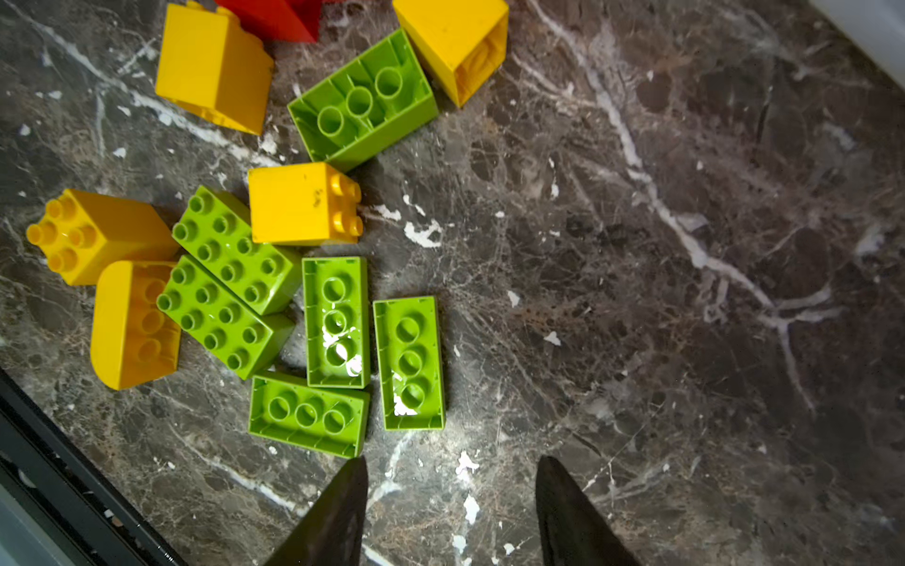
The sideways direction that takes the gripper toward the lime green brick at (259, 270) is left.
Vertical direction in the photo, the yellow square brick at (215, 71) to the lime green brick at (259, 270): down.
Keeping the gripper fixed, to line up with it the yellow square brick at (215, 71) would have to be pushed in this view to the right.
